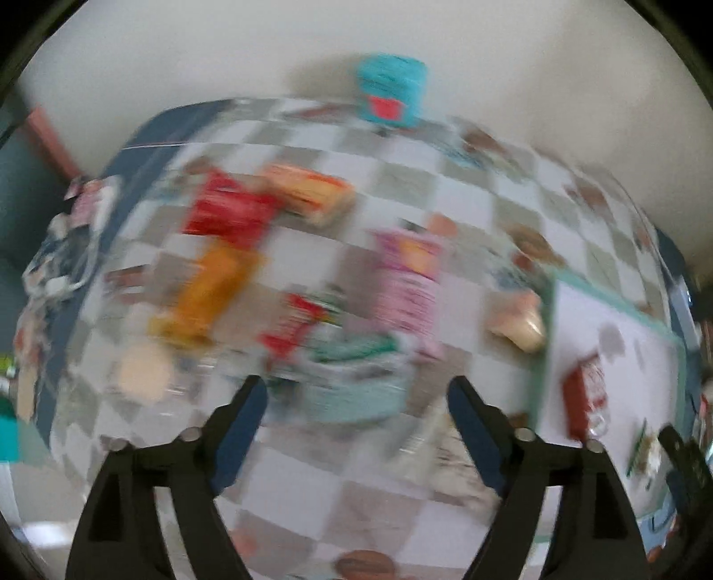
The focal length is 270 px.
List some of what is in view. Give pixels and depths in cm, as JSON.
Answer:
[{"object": "checkered counter", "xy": [512, 209], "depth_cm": 25.1}]

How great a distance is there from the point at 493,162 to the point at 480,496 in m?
0.355

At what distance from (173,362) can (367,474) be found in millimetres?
188

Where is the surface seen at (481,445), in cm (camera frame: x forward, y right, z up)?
(7.5, 4.2, -4.6)

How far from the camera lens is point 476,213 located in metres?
0.248

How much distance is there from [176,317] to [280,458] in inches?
5.11

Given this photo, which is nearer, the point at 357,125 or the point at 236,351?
the point at 236,351

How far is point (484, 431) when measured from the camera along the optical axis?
0.246 ft

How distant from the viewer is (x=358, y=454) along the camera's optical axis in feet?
0.578

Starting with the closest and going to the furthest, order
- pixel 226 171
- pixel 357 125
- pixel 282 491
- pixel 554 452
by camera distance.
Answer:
pixel 554 452 → pixel 282 491 → pixel 226 171 → pixel 357 125

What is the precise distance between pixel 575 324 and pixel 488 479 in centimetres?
21.9

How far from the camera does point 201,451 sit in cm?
6.5

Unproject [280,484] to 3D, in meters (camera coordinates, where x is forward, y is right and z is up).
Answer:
(0.167, -0.056, -0.133)

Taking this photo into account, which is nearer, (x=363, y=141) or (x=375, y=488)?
(x=375, y=488)

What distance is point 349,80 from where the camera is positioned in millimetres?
312

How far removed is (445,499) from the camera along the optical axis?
160 mm

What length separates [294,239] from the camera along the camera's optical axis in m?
0.241

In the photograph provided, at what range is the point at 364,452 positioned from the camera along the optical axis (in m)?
0.177
